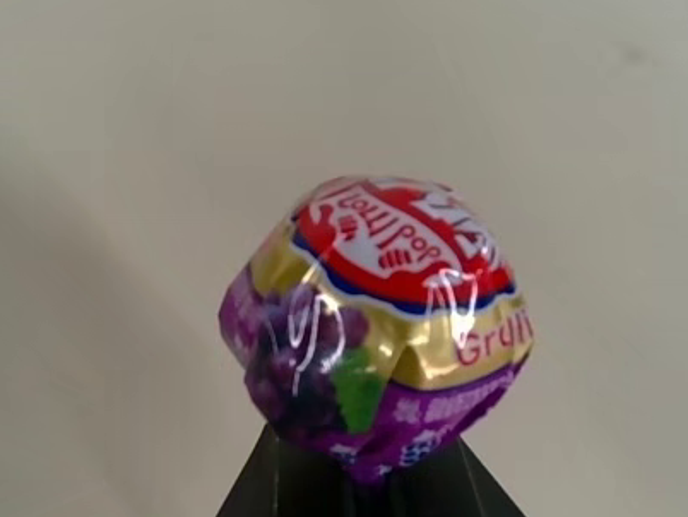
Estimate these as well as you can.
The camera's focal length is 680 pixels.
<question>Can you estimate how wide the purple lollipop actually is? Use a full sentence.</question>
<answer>Side to side, the width of the purple lollipop is about 3 cm.</answer>
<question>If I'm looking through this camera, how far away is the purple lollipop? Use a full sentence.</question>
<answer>The estimated depth of the purple lollipop from the camera is 6 cm.</answer>
